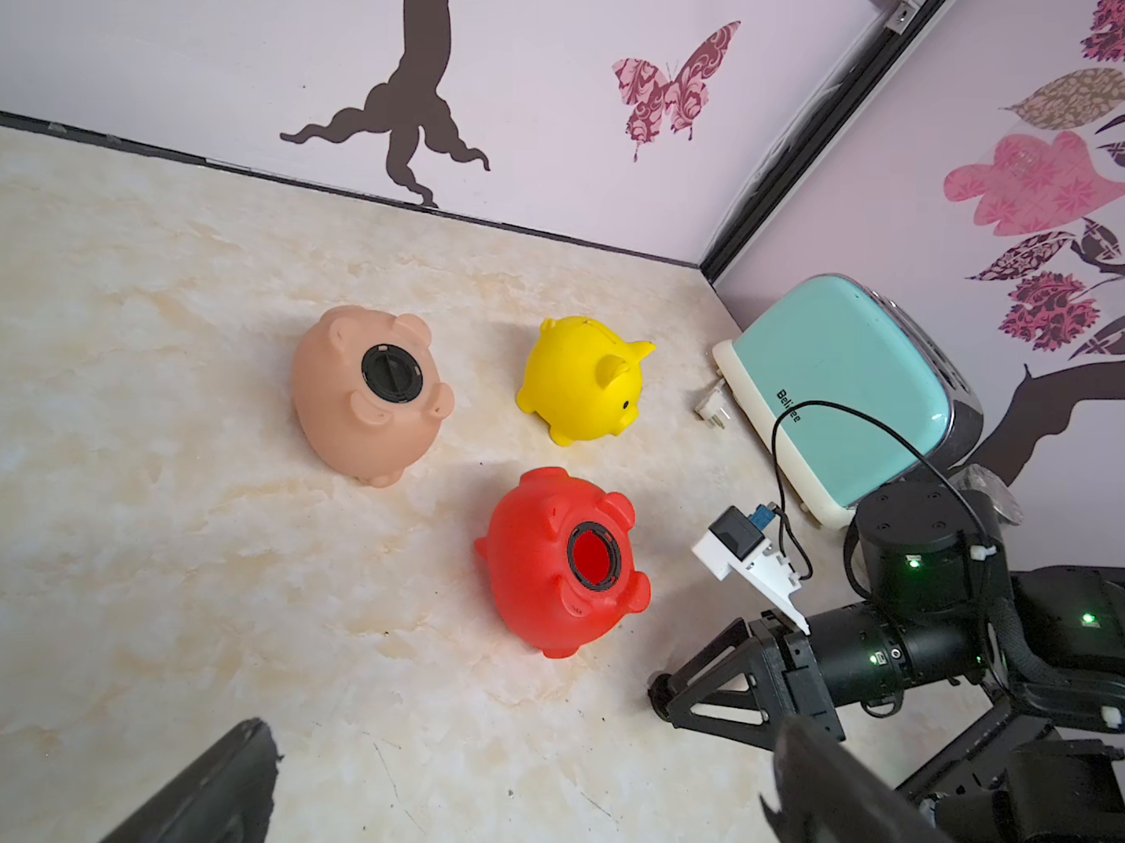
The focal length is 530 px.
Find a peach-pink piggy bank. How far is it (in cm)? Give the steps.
Location: (374, 401)
Endpoints: (300, 419), (436, 368)
Apparent size = √((436 − 300)² + (419 − 368)²) = 145 px
Real size ≈ 10.0 cm
Distance = focal length × real size / apparent size = 530 × 10.0 / 145 = 36.6 cm
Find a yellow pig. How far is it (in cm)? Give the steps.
Location: (584, 381)
Endpoints: (564, 445), (602, 325)
Apparent size = √((602 − 564)² + (445 − 325)²) = 126 px
Real size ≈ 11.3 cm
Distance = focal length × real size / apparent size = 530 × 11.3 / 126 = 47.5 cm
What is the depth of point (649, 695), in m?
0.414
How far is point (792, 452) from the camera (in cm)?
64.7
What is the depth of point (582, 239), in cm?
84.6
